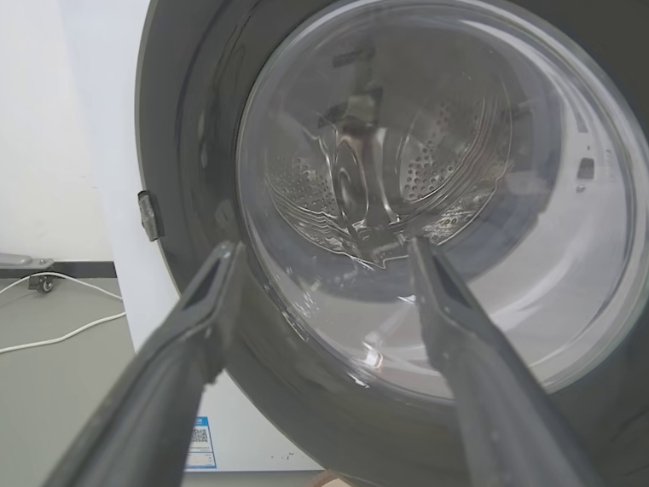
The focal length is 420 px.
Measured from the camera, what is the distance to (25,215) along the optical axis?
107.6 centimetres

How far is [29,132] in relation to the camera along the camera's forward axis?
0.97 m

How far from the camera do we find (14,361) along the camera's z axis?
890 millimetres

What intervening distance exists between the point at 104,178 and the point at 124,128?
0.189 feet

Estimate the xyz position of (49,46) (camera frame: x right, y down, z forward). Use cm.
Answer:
(-59.6, -42.7, 88.5)

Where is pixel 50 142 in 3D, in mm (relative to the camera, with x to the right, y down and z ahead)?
(-650, -239, 986)

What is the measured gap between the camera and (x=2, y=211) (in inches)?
42.14

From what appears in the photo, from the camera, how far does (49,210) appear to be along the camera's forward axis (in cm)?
107.1

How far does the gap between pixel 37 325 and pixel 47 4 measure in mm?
712

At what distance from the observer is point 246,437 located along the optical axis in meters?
0.59

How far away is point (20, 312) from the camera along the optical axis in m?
1.03

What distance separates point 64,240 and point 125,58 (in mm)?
916

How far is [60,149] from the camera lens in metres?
0.99

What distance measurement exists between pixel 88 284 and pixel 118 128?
883 mm

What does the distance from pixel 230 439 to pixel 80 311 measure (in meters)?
0.65

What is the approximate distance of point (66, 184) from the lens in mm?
1037

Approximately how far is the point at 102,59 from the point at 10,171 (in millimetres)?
867

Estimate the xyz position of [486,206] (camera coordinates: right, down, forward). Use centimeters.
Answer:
(18.3, -4.2, 46.6)
